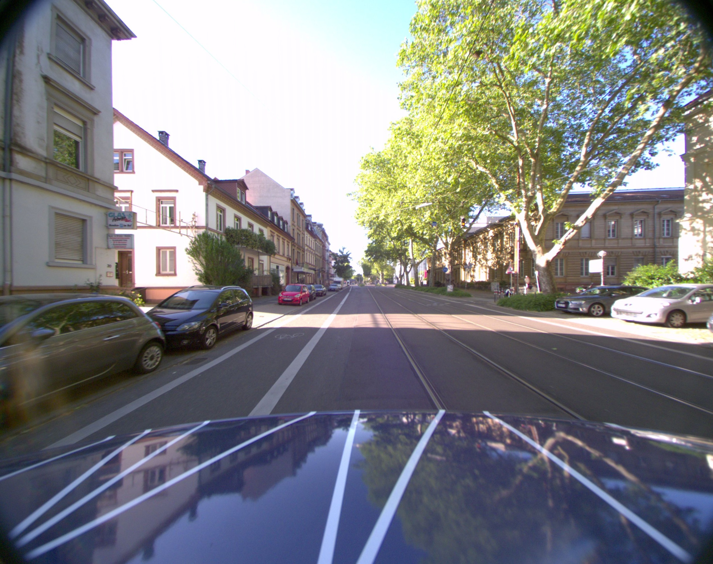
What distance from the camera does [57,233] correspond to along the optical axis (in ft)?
28.6

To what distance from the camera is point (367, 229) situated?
3768cm

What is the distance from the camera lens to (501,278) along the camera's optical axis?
38.4m

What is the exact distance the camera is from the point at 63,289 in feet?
28.7

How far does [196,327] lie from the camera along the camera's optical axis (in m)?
6.14

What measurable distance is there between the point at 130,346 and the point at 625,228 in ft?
138

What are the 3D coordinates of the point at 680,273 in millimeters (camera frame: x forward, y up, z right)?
(14233, 632, 18324)

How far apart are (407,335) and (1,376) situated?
752 cm

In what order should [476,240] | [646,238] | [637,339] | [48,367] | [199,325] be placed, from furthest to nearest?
1. [476,240]
2. [646,238]
3. [637,339]
4. [199,325]
5. [48,367]

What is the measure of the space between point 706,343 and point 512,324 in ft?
15.3

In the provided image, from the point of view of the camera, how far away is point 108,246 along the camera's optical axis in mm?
10182

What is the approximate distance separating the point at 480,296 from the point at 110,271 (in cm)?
2985

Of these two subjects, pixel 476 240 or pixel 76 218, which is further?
pixel 476 240

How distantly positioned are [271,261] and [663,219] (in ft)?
142

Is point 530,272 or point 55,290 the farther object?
point 530,272

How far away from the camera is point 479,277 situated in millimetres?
45869

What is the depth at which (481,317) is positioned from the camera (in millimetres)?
11545

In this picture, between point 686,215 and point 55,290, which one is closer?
point 55,290

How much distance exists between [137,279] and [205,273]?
4637 mm

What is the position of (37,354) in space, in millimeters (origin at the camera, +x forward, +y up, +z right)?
(3062, -855, -3915)

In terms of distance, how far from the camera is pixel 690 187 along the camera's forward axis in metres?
16.4

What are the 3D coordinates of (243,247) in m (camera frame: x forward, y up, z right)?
(19.74, 2.90, -9.07)

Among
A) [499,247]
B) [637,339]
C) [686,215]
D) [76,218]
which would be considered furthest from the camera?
[499,247]
